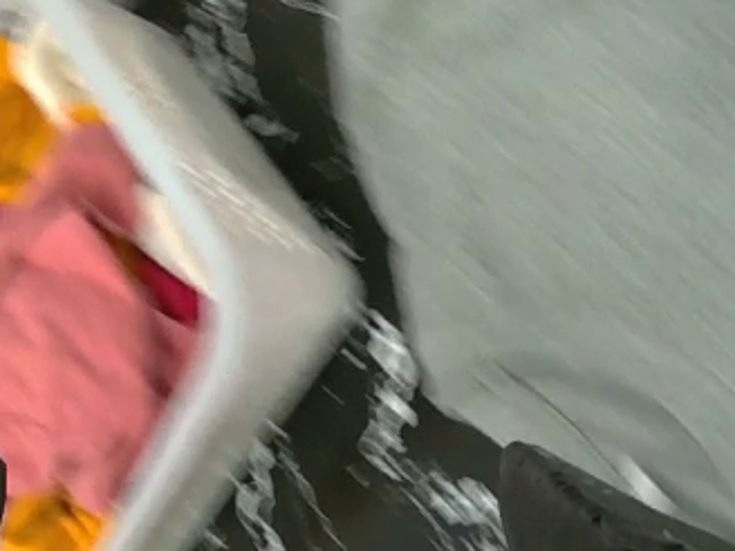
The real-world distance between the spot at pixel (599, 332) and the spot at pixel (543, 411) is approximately 1.4 inches.
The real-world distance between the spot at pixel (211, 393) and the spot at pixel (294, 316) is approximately 2.4 inches.
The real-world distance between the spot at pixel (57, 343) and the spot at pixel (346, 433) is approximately 5.2 inches.
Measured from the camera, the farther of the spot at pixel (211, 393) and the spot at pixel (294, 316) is the spot at pixel (294, 316).
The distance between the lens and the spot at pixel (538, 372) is 12.5 inches.
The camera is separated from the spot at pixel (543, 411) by 12.5 inches.
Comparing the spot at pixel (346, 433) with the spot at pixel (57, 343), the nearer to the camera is the spot at pixel (57, 343).
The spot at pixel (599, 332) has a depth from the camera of 11.8 inches.
